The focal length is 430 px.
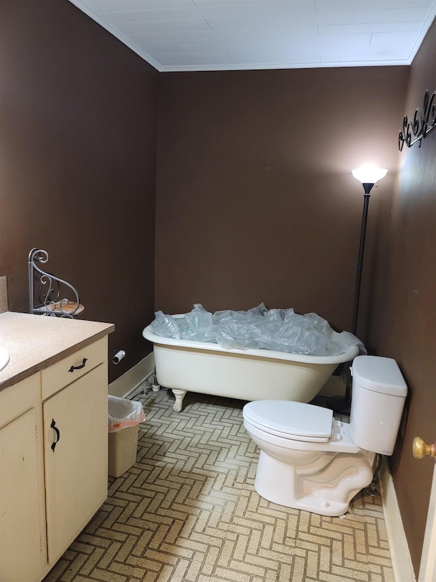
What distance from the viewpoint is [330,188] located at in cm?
312

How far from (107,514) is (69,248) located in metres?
1.34

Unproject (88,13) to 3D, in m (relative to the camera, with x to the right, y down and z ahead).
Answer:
(-0.69, -1.49, 2.33)

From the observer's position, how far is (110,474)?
7.22 feet

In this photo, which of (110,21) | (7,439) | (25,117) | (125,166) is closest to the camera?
(7,439)

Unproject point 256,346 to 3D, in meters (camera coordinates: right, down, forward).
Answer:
(0.24, 0.35, 2.72)

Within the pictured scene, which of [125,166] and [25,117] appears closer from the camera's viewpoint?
[25,117]

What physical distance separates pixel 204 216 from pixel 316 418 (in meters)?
1.86

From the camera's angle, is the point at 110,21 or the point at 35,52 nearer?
the point at 35,52

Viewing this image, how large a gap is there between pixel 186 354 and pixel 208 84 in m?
2.00

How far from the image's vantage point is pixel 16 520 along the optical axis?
130 centimetres

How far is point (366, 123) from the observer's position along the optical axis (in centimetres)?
300

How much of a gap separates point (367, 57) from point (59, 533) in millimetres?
3115

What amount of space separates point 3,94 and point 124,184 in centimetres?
111

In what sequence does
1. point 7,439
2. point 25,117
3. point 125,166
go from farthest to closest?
point 125,166 → point 25,117 → point 7,439

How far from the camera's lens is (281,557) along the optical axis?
68.9 inches

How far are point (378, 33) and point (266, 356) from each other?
6.44ft

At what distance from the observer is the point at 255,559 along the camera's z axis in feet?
5.67

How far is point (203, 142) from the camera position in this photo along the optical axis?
331 cm

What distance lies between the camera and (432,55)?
2.12 meters

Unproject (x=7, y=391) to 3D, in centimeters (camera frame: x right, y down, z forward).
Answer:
(-60, 28, 123)

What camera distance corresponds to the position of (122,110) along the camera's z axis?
2811 millimetres

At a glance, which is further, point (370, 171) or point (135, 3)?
point (370, 171)
